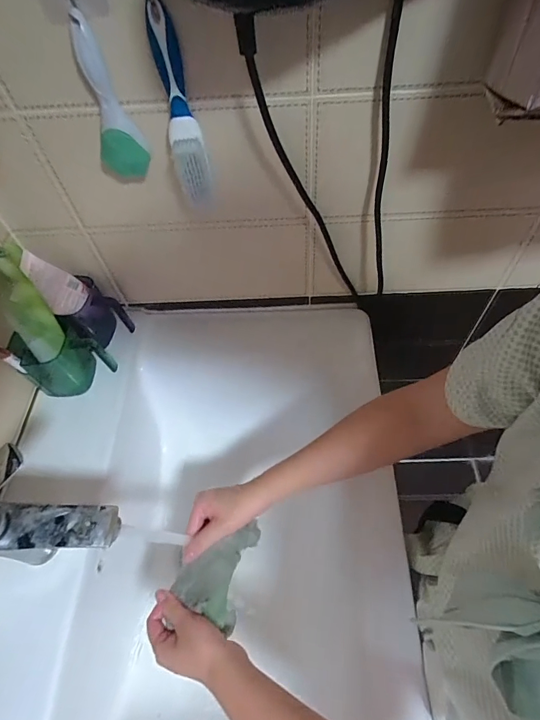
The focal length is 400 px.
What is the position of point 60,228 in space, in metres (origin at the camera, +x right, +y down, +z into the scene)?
(-0.279, -0.176, 0.540)

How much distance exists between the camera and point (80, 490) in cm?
54.3

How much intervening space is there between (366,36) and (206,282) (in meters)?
0.374

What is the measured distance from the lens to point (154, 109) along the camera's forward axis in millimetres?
404

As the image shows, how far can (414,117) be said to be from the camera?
408mm

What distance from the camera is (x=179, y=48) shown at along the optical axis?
14.39 inches

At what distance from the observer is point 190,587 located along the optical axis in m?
0.467

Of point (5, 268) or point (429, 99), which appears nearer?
point (429, 99)

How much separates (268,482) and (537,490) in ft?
0.954

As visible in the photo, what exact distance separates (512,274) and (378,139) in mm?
324

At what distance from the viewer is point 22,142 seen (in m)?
0.442

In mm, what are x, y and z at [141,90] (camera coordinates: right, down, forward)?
(-126, -265, 391)

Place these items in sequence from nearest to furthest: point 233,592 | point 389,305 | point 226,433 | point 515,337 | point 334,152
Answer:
point 515,337
point 334,152
point 233,592
point 389,305
point 226,433

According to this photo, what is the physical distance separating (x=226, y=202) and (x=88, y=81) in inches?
7.18

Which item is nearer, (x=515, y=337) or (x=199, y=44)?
(x=515, y=337)

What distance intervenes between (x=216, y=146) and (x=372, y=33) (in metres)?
0.187

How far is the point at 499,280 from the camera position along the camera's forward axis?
0.616 metres

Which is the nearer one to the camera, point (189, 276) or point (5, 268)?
point (5, 268)

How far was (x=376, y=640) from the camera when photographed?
515 mm

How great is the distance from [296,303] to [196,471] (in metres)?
0.333

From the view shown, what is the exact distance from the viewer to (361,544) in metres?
0.568

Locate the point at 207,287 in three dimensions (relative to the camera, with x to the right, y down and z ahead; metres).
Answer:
(-0.098, -0.116, 0.636)

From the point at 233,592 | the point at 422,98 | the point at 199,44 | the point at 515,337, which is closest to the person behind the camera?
the point at 515,337
